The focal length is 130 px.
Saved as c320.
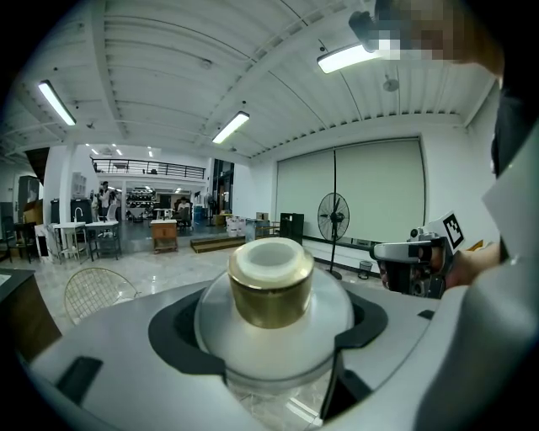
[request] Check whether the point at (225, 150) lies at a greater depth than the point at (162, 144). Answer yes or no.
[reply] yes
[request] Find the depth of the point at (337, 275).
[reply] 2.00 m
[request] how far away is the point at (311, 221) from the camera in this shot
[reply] 3.04 m
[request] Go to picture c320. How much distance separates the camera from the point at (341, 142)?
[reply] 2.27 m
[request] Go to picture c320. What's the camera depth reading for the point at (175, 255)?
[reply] 2.53 m
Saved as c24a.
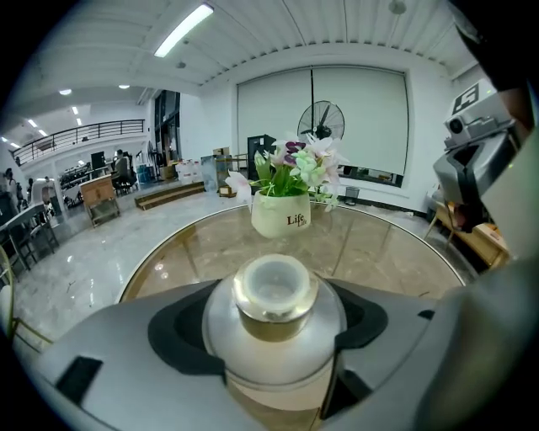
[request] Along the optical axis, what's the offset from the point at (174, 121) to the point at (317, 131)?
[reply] -2.20 m
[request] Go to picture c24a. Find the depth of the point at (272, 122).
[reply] 2.30 m
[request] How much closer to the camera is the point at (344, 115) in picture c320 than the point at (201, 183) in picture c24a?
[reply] 1.23 m
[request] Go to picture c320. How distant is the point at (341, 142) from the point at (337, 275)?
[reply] 2.64 m
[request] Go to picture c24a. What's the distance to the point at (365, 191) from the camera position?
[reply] 1.91 m
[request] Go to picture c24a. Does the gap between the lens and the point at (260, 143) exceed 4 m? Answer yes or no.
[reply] no
